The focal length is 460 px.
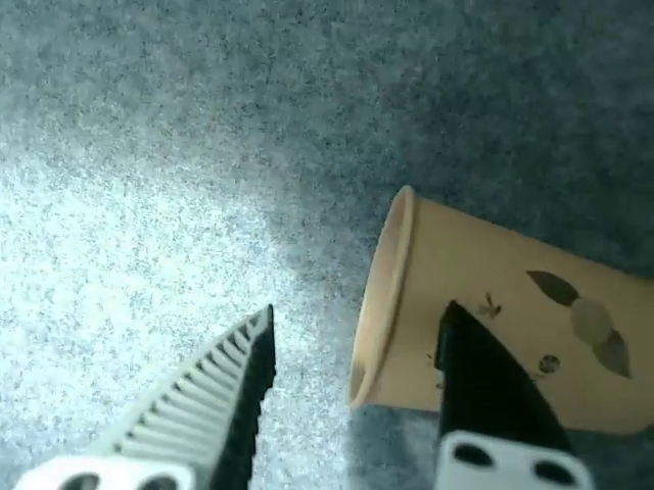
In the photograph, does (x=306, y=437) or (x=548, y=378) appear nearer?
(x=548, y=378)

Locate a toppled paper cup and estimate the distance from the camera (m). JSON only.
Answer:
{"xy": [511, 306], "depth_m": 0.138}

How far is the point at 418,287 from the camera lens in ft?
0.445

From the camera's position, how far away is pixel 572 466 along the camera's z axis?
0.072m

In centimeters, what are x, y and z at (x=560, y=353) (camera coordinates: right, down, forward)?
(7.3, 3.4, 14.0)

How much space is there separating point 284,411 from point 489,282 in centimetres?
11.7

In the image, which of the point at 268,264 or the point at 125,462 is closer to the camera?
the point at 125,462

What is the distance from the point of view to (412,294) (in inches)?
5.34

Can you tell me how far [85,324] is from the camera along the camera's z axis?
230mm

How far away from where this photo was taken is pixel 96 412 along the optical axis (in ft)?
0.775

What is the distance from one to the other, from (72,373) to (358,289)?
0.152 m

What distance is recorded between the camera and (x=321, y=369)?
20.8 cm

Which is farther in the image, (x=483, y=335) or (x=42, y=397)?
(x=42, y=397)

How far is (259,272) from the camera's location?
0.210m

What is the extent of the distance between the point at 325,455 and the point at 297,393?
0.030 m

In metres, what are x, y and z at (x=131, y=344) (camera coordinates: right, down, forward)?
(-0.091, 0.052, 0.228)

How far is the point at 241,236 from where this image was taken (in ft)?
0.686
